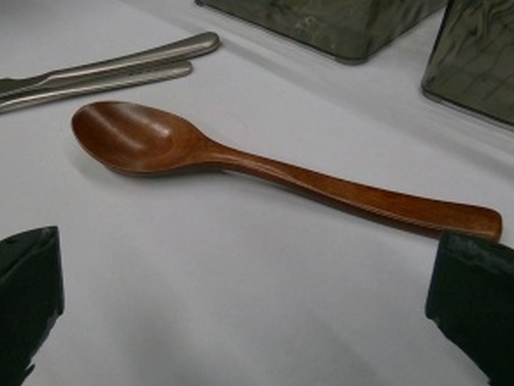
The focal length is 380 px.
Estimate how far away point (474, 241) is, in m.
0.077
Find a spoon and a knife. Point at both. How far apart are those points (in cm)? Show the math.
Spoon: at (135, 137), depth: about 17.3 cm
Knife: at (195, 46), depth: about 23.3 cm
Gap across the image: about 7.2 cm
Depth gap = 23.3 - 17.3 = 6.0 cm
Total distance = sqrt(gap across the image^2 + depth gap^2) = sqrt(7.2^2 + 6.0^2) = 9.4 cm
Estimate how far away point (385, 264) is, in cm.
13.2
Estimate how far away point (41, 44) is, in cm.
27.4
